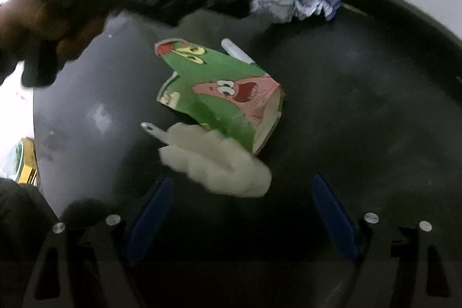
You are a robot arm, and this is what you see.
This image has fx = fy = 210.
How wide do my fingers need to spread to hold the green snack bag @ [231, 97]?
6.3 cm

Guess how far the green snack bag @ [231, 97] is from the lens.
15.8 cm

